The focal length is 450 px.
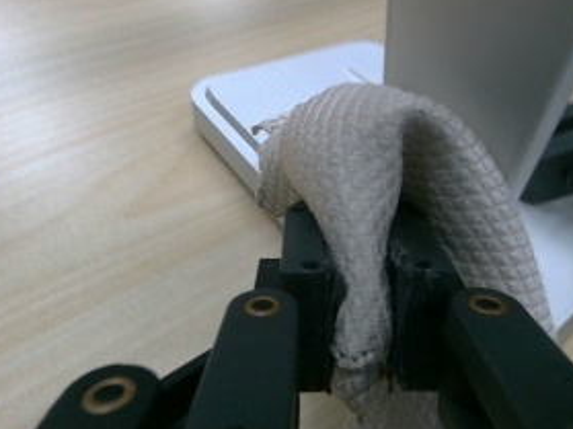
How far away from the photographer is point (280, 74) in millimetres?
204

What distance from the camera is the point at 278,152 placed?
0.374ft

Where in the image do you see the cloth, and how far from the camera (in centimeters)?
(391, 193), 8.8 centimeters

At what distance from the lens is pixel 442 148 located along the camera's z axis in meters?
0.087

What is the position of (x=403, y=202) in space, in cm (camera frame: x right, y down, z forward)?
(2.7, -0.3, 10.1)

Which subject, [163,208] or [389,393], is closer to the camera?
[389,393]

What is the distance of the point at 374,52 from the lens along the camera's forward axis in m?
0.234

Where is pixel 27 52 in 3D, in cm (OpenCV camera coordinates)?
(-13.9, -8.7, 24.3)

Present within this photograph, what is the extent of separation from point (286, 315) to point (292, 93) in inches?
5.64

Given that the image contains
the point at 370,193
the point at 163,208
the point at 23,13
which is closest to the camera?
the point at 370,193

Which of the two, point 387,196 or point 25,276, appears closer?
point 387,196

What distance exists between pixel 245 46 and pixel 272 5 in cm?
6.0

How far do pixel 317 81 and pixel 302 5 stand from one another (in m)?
0.130

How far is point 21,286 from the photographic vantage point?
0.150 meters

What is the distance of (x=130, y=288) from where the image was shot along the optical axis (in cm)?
15.2

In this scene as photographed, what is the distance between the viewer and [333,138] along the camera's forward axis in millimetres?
89

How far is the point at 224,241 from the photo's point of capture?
16.7 cm

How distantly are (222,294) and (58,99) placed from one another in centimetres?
13.7
